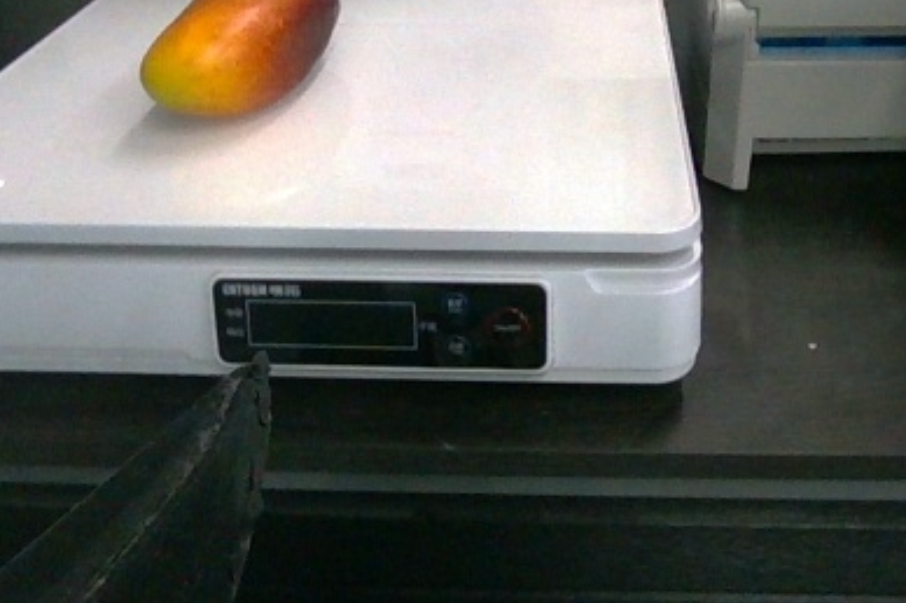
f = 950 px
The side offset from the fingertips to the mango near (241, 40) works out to 15 centimetres left.
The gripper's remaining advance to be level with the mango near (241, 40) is 31 centimetres.
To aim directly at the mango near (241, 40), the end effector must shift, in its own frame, down.
